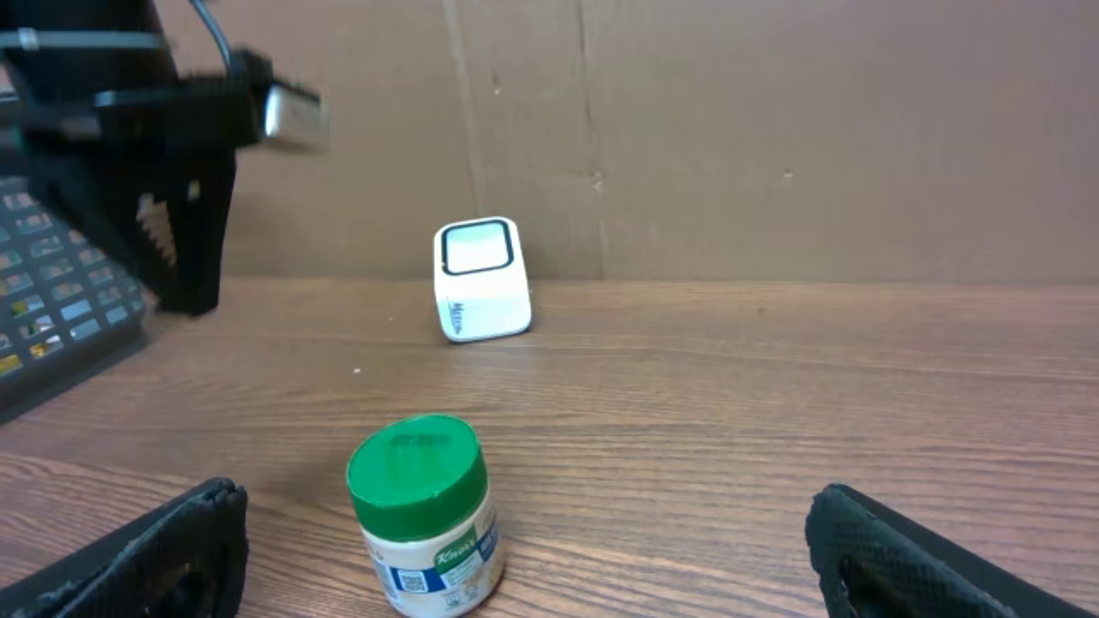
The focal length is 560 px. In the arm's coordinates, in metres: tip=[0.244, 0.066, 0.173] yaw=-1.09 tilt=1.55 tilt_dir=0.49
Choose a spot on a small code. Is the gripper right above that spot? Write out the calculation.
Small code: at (418, 581)
Going straight down, the gripper lands: below the picture
Gap right in the picture ≈ -0.078 m
Gap up in the picture ≈ 0.104 m
Picture right, in the arm's axes = (cos(yaw), sin(yaw)) = (cos(-1.09), sin(-1.09)) = (0.462, -0.887)
Picture up, in the arm's axes = (-sin(yaw), cos(yaw)) = (0.887, 0.462)
Move = gap right * picture right + gap up * picture up = -0.078 * (0.462, -0.887) + 0.104 * (0.887, 0.462) = (0.056, 0.117) m
New position = tip + move = (0.244, 0.066) + (0.056, 0.117) = (0.300, 0.183) m
Distance to move = sqrt(0.056^2 + 0.117^2) = 0.130 m
Lined up (within 0.02 m)? 0.130 >= 0.02, so no
